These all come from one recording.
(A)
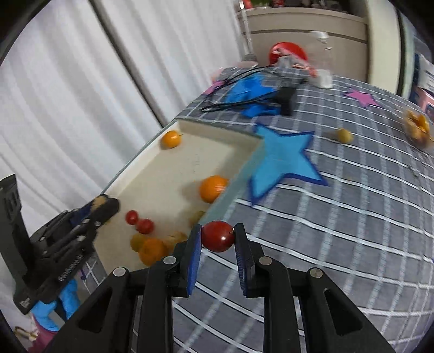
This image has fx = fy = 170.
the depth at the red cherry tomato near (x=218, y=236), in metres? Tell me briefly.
0.106 metres or so.
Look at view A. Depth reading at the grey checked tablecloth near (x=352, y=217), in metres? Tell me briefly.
It's about 0.151 metres away.
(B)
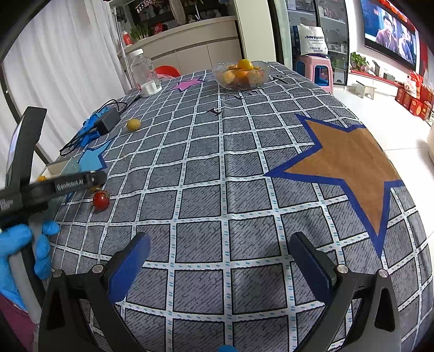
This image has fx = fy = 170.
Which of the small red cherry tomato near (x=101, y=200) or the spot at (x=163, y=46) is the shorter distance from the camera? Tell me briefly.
The small red cherry tomato near (x=101, y=200) is in front.
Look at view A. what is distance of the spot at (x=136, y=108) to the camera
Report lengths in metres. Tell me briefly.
It's roughly 0.578 metres from the lens.
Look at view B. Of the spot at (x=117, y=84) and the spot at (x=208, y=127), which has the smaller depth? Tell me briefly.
The spot at (x=208, y=127) is nearer the lens.
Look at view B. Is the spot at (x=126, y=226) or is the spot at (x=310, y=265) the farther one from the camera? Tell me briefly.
The spot at (x=126, y=226) is more distant.
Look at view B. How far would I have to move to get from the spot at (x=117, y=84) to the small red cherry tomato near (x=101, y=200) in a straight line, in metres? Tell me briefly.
Straight line: 1.591 metres.
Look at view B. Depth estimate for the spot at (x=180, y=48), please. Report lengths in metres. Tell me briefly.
Estimated at 1.087 metres.
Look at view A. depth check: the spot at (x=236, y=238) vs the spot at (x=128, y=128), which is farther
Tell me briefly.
I'd go with the spot at (x=128, y=128).
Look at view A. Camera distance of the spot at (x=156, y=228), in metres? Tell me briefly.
The camera is 0.221 metres from the spot at (x=156, y=228).
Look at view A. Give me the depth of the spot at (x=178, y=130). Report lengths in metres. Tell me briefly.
Roughly 0.341 metres from the viewpoint.
